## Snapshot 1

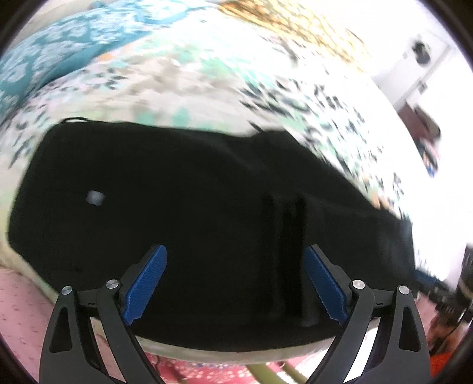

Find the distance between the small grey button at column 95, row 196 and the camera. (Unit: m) That's 0.139 m.
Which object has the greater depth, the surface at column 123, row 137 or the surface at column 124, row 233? The surface at column 123, row 137, I'd say.
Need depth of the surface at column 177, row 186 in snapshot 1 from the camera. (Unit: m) Approximately 0.167 m.
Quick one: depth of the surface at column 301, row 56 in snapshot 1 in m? That's 0.556 m.
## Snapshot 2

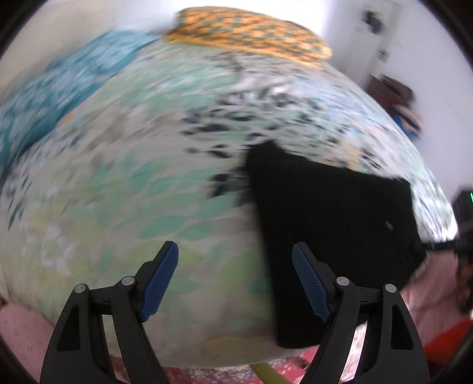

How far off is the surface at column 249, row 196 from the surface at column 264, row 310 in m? 0.144 m
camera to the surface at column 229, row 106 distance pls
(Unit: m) Maybe 0.401 m.
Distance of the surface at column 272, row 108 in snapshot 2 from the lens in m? I'd say 0.427 m.
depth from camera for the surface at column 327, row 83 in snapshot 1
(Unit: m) Depth: 0.474 m.
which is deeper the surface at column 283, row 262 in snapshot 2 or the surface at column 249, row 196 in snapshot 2 It would be the surface at column 249, row 196 in snapshot 2.
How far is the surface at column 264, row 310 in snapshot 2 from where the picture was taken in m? The surface at column 264, row 310 in snapshot 2 sits about 0.157 m away.
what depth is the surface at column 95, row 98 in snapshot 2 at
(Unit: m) Roughly 0.370 m.
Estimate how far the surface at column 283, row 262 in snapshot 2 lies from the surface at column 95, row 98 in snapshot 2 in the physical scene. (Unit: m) I'd say 0.619 m.
